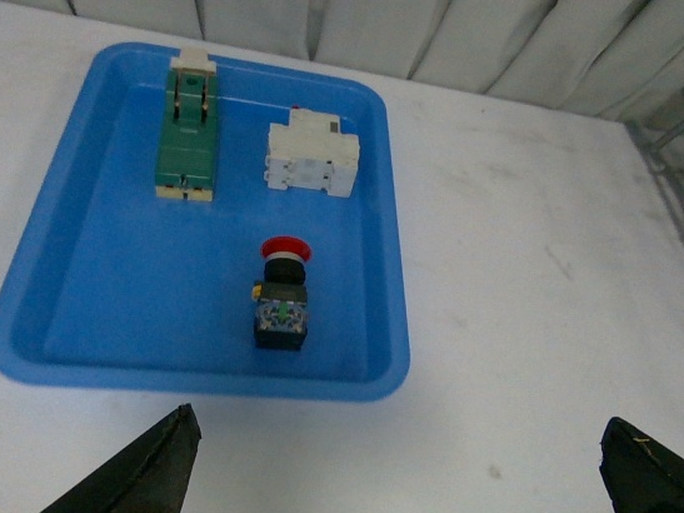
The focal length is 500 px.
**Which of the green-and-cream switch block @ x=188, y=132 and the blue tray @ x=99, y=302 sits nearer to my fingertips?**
Should be the blue tray.

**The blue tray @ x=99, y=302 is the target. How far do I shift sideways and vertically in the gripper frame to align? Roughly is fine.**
It's 181 mm to the left and 101 mm down in the gripper's frame.

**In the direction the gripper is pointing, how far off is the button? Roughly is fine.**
Still 224 mm.

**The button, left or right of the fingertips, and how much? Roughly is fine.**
From here, 52 mm to the left.

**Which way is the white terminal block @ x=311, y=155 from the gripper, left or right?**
Should be left.

